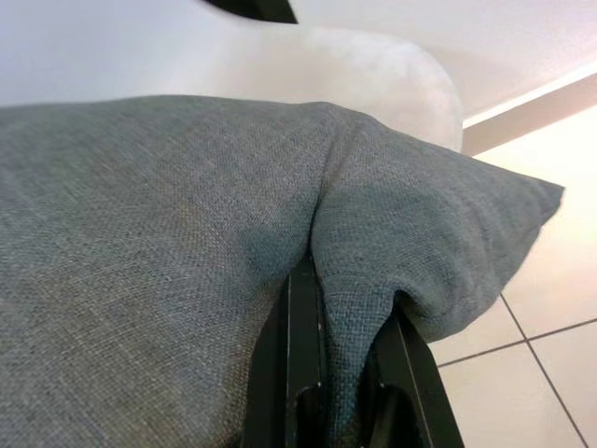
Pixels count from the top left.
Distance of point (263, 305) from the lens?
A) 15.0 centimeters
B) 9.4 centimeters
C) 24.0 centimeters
B) 9.4 centimeters
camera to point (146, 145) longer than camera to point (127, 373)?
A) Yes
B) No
A) Yes
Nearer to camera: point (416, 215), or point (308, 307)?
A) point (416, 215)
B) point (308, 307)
B) point (308, 307)
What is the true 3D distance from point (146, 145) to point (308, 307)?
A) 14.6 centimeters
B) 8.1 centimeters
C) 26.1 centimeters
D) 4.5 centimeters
B) 8.1 centimeters
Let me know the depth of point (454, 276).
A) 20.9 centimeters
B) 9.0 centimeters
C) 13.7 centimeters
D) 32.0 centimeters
B) 9.0 centimeters
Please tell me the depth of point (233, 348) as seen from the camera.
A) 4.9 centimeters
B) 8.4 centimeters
B) 8.4 centimeters
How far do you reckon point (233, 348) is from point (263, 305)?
1.4 centimeters
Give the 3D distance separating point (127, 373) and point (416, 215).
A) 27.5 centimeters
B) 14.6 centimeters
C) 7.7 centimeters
C) 7.7 centimeters
